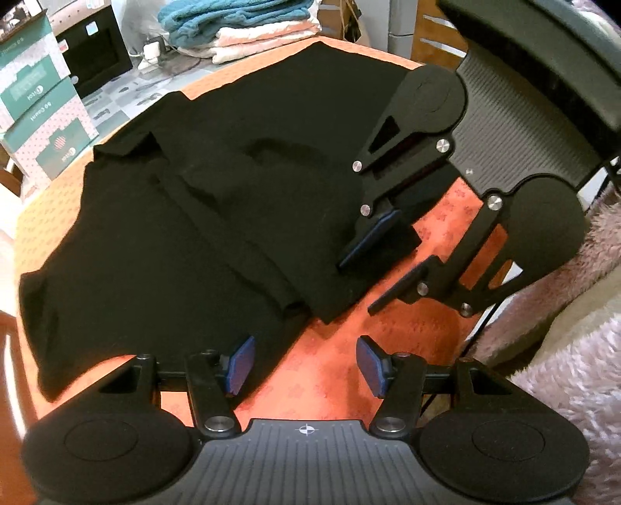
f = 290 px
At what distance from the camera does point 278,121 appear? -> approximately 340 mm
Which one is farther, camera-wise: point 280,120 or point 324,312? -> point 280,120
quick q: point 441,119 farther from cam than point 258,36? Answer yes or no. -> no
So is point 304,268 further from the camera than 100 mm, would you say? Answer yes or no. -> yes
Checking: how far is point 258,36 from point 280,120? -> approximately 363 mm
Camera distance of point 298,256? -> approximately 216 mm
